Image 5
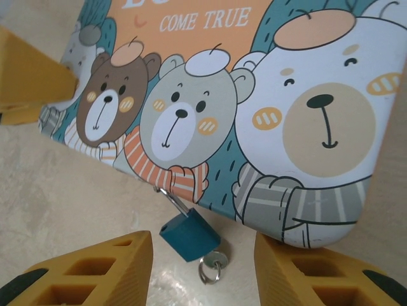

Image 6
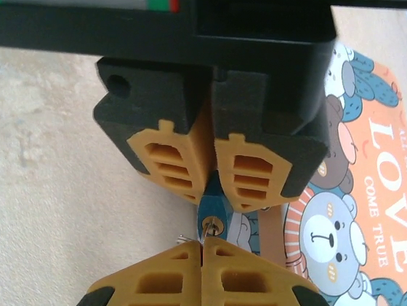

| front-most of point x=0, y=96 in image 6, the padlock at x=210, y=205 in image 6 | The padlock at x=210, y=205 in image 6 |
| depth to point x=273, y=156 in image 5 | 7.0 cm |
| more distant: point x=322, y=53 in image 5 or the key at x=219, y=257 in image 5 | The key at x=219, y=257 in image 5 |
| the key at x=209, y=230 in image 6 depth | 9.8 cm |
